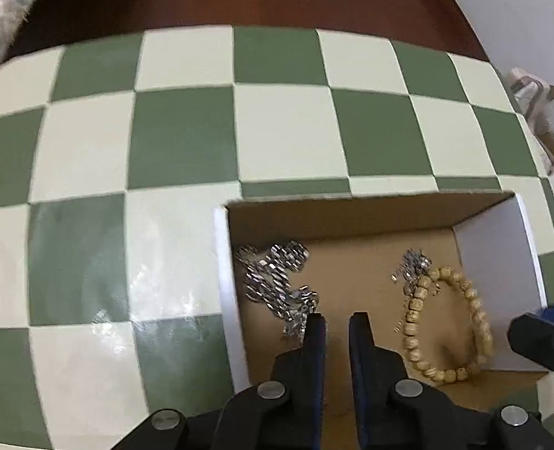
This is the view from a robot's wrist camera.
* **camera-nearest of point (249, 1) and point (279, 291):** point (279, 291)
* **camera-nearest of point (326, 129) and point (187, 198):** point (187, 198)
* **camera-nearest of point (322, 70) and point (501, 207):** point (501, 207)
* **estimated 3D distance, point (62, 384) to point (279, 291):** 15 cm
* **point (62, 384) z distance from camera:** 16 cm
